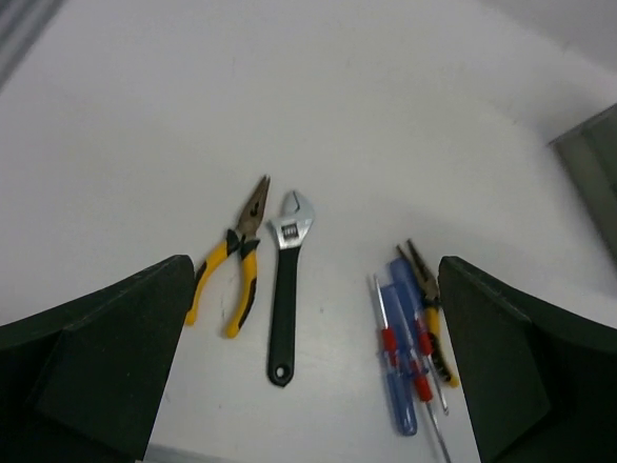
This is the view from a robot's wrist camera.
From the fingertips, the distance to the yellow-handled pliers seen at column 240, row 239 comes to 0.258 metres.
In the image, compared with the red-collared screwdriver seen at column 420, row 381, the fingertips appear higher.
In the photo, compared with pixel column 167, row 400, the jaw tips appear higher.
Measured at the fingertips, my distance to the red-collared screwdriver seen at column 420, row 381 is 0.307 metres.
